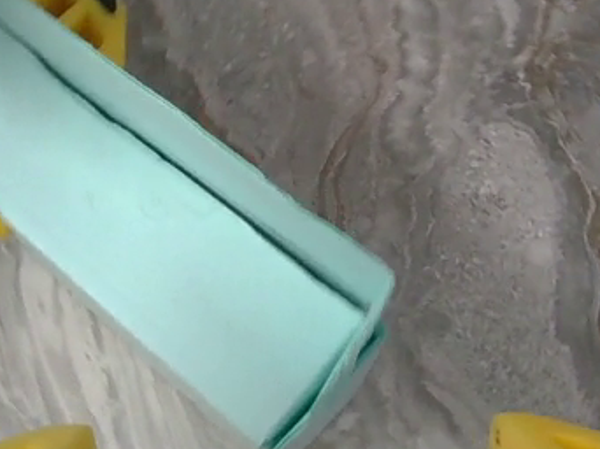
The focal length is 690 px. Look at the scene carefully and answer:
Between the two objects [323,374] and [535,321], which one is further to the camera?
[535,321]

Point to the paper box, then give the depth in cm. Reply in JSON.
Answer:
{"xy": [144, 244], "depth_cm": 17.2}

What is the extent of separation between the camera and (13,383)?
25.8cm

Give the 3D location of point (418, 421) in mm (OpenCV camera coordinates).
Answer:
(44, 73, 257)

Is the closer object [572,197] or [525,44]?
[572,197]

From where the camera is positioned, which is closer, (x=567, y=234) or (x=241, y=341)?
(x=241, y=341)

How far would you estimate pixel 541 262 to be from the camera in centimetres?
28.5

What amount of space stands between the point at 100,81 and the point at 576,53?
244mm

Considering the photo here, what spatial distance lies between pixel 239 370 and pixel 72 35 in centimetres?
9.5

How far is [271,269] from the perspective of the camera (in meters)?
0.168

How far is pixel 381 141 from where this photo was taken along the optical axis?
30.6cm

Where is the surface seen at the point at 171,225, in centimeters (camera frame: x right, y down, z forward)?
(-3.3, 0.0, 17.3)

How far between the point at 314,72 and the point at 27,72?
0.519 ft

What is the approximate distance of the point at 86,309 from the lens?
27.1cm

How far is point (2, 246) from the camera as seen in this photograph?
0.921 ft

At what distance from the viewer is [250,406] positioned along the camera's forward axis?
0.157 metres

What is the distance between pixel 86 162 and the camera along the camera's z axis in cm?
18.1

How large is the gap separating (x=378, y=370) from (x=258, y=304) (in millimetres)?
112
